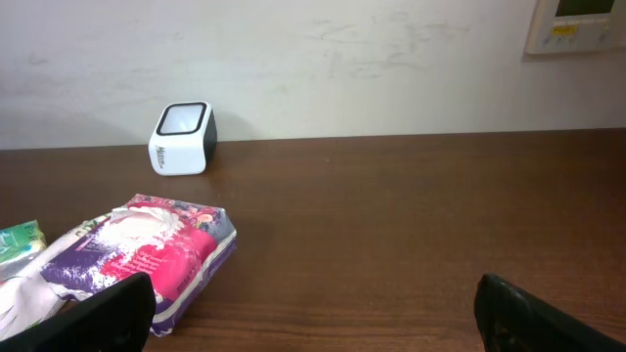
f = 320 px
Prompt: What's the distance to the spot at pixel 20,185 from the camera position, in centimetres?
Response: 52.8 cm

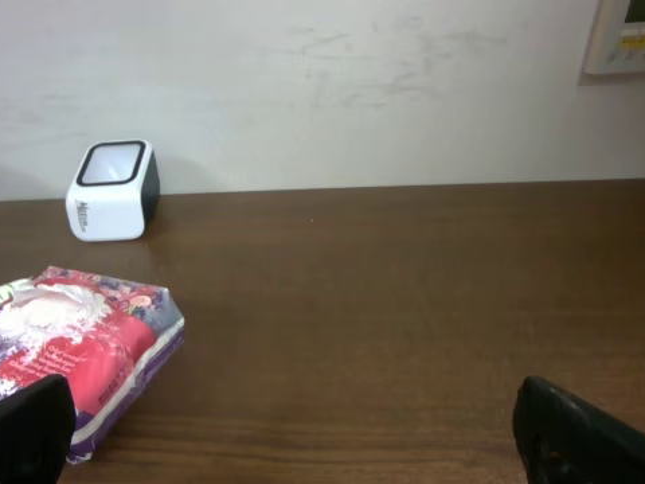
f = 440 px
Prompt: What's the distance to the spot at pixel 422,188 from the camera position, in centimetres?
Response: 62.3 cm

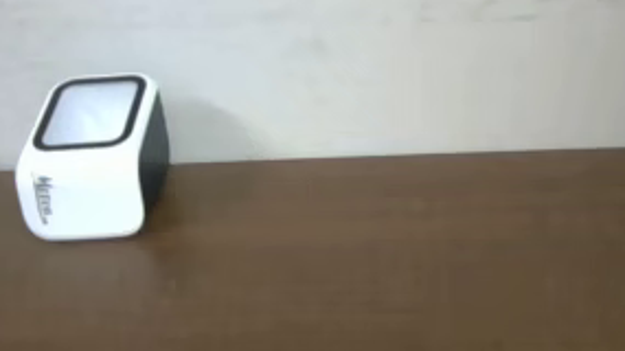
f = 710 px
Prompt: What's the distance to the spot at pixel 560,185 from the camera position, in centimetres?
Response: 54.7 cm

